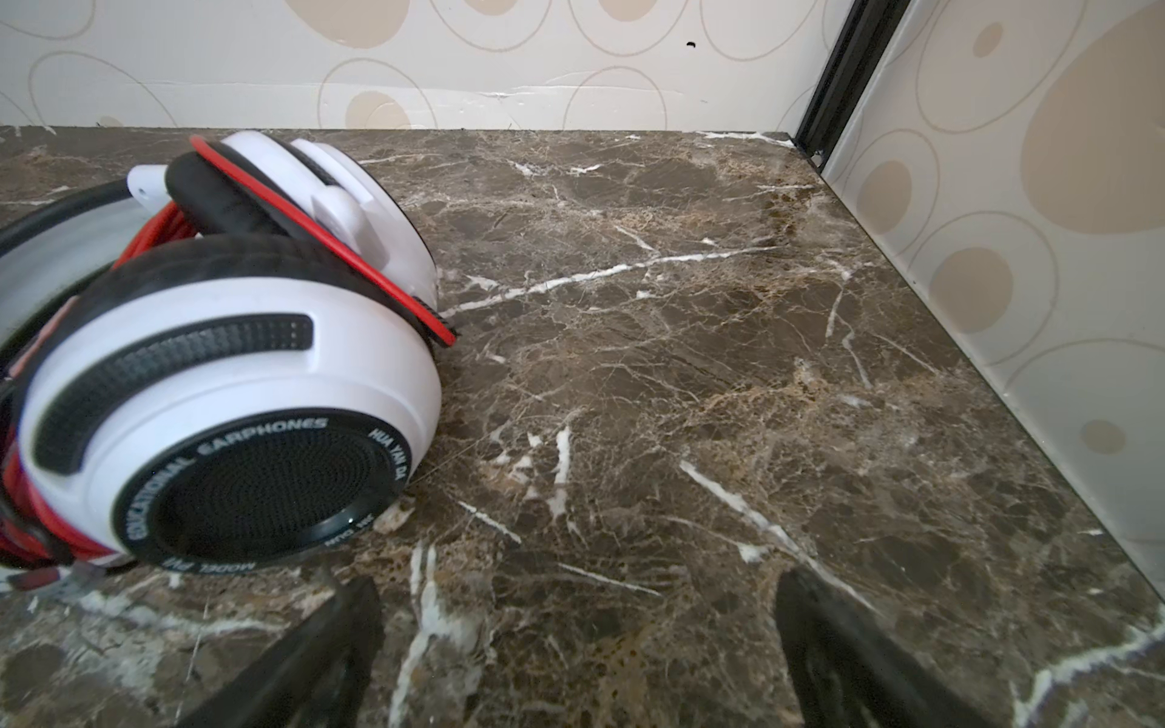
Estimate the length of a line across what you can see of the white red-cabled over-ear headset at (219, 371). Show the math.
Real span ≈ 12.6 cm
Endpoints: (201, 139), (236, 572)
Span in the image = √((236 - 201)² + (572 - 139)²) = 434 px
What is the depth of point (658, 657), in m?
0.14
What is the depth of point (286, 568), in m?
0.15
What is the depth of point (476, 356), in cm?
21.2
